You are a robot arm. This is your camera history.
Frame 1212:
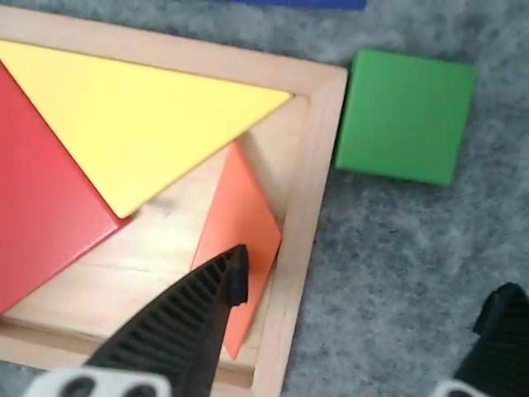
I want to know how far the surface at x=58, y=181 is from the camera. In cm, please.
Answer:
Around 13.4 cm
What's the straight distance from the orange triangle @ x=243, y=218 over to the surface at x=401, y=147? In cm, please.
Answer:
Around 5.8 cm
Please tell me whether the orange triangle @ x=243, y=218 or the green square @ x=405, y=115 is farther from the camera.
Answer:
The orange triangle
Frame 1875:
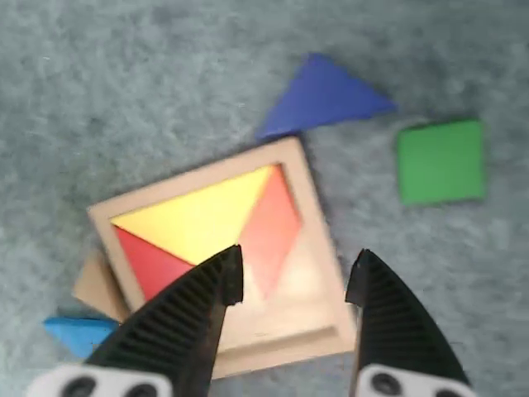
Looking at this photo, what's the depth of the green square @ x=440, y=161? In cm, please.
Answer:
Around 17.7 cm
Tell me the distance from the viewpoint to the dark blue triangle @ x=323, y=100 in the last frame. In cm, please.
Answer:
Around 18.3 cm
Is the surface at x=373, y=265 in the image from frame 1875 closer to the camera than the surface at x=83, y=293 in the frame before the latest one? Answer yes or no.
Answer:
Yes
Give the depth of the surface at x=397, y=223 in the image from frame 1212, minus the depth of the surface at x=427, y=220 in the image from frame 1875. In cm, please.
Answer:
-6.6 cm
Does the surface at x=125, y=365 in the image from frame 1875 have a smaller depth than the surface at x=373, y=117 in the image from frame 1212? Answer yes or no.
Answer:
Yes
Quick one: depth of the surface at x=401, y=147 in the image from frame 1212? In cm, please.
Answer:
Around 11.6 cm
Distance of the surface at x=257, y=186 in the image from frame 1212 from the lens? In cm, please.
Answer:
Around 13.2 cm
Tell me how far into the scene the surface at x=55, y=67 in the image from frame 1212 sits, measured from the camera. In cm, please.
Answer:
Around 12.8 cm
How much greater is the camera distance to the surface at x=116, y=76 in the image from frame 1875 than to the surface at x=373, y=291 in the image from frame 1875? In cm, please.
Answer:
Around 12.1 cm
